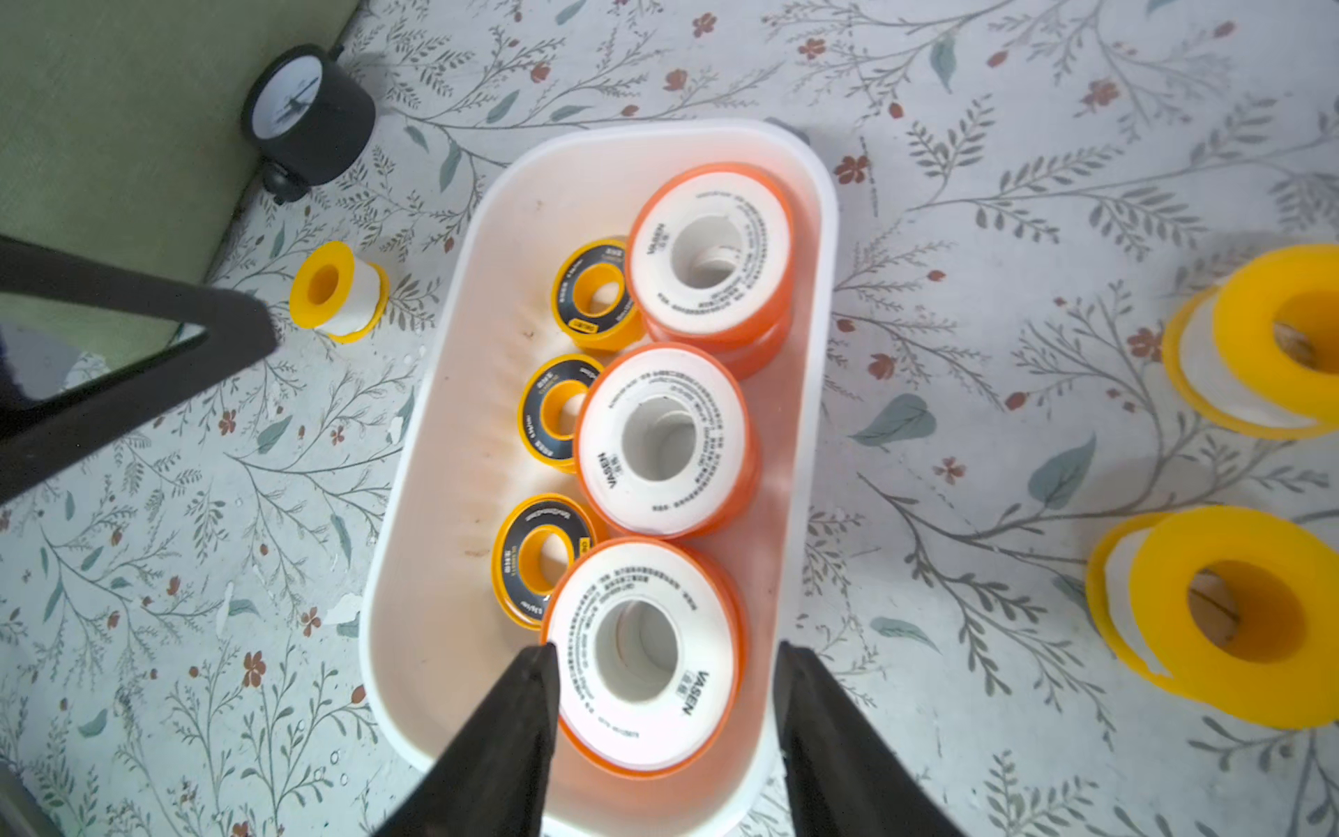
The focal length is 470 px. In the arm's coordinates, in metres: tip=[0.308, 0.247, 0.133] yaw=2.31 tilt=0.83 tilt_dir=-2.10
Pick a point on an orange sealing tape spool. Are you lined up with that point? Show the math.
Orange sealing tape spool: at (676, 617)
Spot straight below the gripper: (730, 636)
Error right in the picture ≈ -0.019 m
Error up in the picture ≈ 0.005 m
Picture right, in the arm's axes = (cos(yaw), sin(yaw)) = (cos(2.31), sin(2.31)) = (-0.674, 0.739)
Picture up, in the arm's axes = (-sin(yaw), cos(yaw)) = (-0.739, -0.674)
Move = error right · picture right + error up · picture up = -0.019 · (-0.674, 0.739) + 0.005 · (-0.739, -0.674) = (0.009, -0.017) m
New position = tip + move = (0.308, 0.247) + (0.009, -0.017) = (0.317, 0.230) m
Length of the move = √(0.009² + (-0.017)²) = 0.019 m
Lined up (within 0.02 m)? 0.019 < 0.02, so yes
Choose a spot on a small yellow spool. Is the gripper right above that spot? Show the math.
Small yellow spool: at (341, 286)
Spot straight below the gripper: (730, 636)
Error right in the picture ≈ -0.248 m
Error up in the picture ≈ 0.182 m
Picture right, in the arm's axes = (cos(yaw), sin(yaw)) = (cos(2.31), sin(2.31)) = (-0.674, 0.739)
Picture up, in the arm's axes = (-sin(yaw), cos(yaw)) = (-0.739, -0.674)
Move = error right · picture right + error up · picture up = -0.248 · (-0.674, 0.739) + 0.182 · (-0.739, -0.674) = (0.033, -0.306) m
New position = tip + move = (0.308, 0.247) + (0.033, -0.306) = (0.341, -0.059) m
Length of the move = √(0.033² + (-0.306)²) = 0.308 m
Lined up (within 0.02 m)? 0.308 ≥ 0.02, so no
